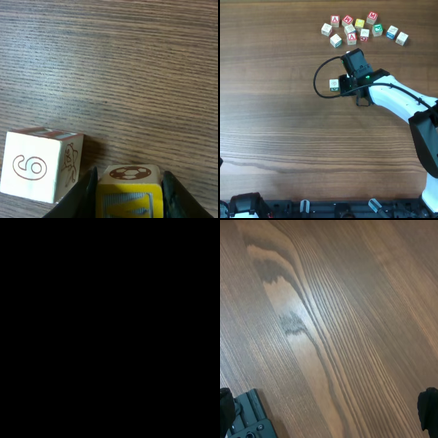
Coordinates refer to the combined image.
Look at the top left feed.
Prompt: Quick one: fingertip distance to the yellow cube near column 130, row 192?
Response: 1.6 centimetres.

